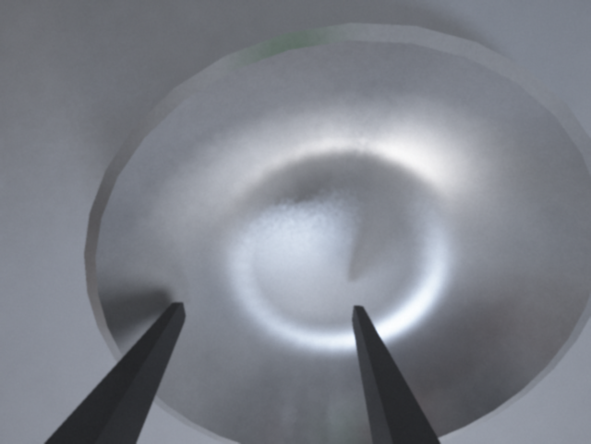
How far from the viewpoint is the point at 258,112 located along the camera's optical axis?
8.1 cm

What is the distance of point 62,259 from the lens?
0.12 metres

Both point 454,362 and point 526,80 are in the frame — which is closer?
point 526,80

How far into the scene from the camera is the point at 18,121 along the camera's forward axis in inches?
3.94

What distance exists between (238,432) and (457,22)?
0.525 ft

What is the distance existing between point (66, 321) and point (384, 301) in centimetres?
14.1

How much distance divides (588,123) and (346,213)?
0.281 feet

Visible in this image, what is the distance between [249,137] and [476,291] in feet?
0.33

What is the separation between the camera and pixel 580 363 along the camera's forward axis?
0.15m

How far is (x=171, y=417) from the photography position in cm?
16.3

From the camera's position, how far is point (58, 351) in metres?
0.14

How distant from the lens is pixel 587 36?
0.09 m

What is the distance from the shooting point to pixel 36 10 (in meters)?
0.09

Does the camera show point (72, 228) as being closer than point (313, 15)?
No

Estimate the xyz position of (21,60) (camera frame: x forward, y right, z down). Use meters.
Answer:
(0.093, -0.084, -0.050)

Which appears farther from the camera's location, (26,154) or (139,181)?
(26,154)

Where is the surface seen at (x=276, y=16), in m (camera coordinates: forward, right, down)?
(0.088, -0.006, -0.060)
